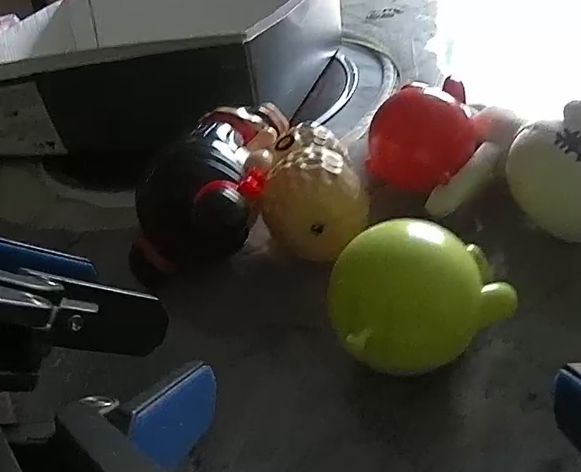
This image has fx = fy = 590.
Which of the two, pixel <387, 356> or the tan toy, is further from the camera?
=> the tan toy
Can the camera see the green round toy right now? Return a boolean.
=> true
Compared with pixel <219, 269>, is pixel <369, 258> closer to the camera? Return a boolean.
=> true
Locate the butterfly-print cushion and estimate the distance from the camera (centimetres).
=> not in this picture
